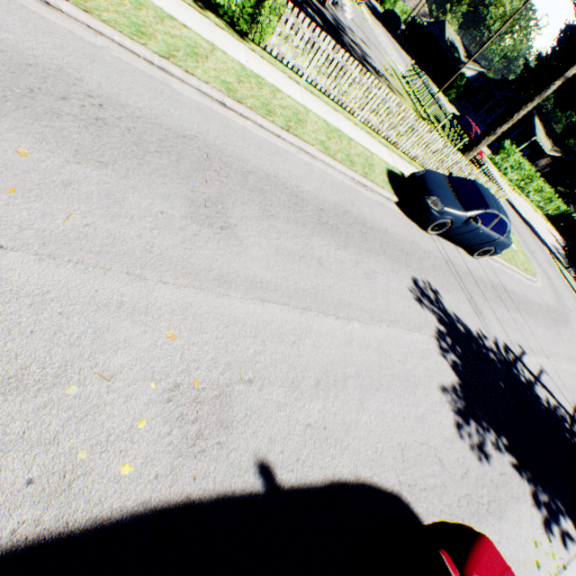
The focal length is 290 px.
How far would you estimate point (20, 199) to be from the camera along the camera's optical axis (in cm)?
280

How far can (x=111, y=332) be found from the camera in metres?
2.70

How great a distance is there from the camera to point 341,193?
274 inches

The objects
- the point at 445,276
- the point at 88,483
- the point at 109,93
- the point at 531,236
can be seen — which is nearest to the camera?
the point at 88,483

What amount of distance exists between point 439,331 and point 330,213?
11.7 ft

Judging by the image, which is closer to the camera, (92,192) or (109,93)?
(92,192)

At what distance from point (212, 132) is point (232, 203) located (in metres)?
1.65

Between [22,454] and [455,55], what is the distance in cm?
7624

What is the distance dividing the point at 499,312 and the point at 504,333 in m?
0.91

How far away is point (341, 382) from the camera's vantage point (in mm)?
4047

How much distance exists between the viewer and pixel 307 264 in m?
4.88

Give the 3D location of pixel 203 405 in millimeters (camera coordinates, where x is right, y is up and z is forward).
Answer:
(-836, -1167, 2861)

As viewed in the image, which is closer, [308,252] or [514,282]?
[308,252]

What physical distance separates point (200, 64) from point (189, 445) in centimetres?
683

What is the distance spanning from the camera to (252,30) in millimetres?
7938

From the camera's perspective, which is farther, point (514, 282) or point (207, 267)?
point (514, 282)

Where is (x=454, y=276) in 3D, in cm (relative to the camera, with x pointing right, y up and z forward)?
(497, 34, 862)

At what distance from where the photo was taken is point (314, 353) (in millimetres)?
4016

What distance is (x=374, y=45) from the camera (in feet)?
78.9

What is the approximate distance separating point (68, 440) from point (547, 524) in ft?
25.6

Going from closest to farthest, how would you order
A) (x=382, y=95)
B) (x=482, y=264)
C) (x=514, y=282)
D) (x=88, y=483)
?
1. (x=88, y=483)
2. (x=382, y=95)
3. (x=482, y=264)
4. (x=514, y=282)

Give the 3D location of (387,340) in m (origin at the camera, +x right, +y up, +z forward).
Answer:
(1.78, -0.94, 5.14)

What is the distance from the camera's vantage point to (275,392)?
3381mm
